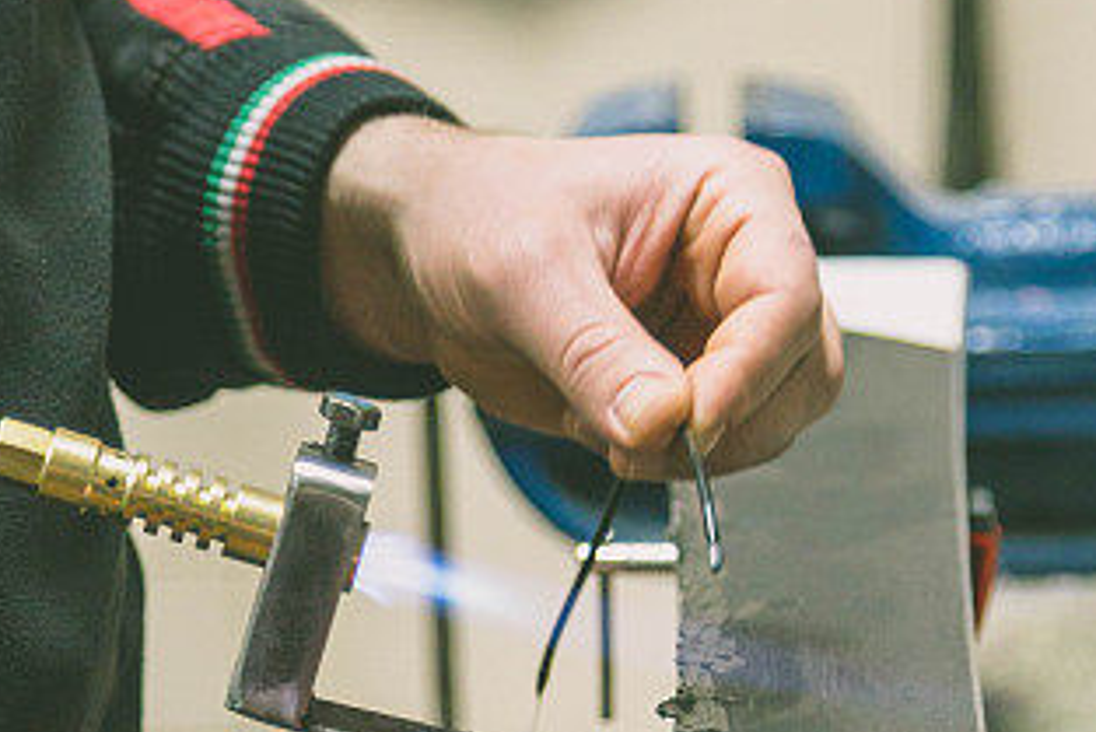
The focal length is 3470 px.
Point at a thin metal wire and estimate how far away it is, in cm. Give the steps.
Pixel: (579, 583)
Edges: (537, 695), (621, 474)
Size in pixels = √((621 - 537)² + (695 - 474)²) = 236 px
Actual size ≈ 5.8 cm
Depth = focal length × actual size / size in pixels = 3470 × 5.8 / 236 = 85.3 cm
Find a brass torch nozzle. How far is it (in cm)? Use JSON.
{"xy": [138, 488], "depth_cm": 79.8}
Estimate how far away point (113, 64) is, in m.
0.98
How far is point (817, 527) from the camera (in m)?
0.95
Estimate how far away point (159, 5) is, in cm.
97.7
